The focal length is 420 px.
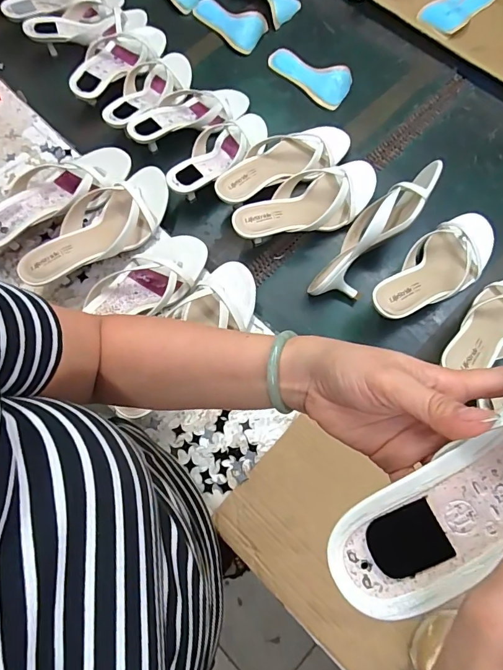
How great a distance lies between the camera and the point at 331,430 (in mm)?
277

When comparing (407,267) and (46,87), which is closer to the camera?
(407,267)

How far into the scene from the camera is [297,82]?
777 millimetres

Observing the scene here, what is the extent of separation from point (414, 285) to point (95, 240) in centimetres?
45.1

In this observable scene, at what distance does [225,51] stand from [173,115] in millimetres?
224

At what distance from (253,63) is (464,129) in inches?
16.26

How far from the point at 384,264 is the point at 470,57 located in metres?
0.482

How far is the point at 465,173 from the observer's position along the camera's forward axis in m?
0.711

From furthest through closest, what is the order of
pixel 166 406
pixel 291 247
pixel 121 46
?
pixel 121 46 > pixel 291 247 > pixel 166 406

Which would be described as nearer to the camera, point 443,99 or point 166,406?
point 166,406

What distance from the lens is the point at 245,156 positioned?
661 mm

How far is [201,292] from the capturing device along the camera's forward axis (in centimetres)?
56.2

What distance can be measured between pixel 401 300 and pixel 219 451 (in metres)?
0.317

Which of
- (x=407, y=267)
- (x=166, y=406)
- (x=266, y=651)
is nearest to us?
(x=166, y=406)

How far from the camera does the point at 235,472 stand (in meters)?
0.551

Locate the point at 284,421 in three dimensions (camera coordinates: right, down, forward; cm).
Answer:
(4.4, 11.4, 56.5)

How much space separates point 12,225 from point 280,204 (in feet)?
1.273

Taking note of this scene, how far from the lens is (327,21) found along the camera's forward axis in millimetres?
829

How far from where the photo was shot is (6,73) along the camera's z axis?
2.576 ft

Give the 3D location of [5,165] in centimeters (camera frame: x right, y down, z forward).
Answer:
(-40.1, -27.9, 67.9)

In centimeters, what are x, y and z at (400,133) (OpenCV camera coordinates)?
(26.7, -36.2, 73.9)

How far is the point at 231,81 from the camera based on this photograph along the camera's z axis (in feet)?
2.508

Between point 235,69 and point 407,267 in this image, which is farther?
point 235,69
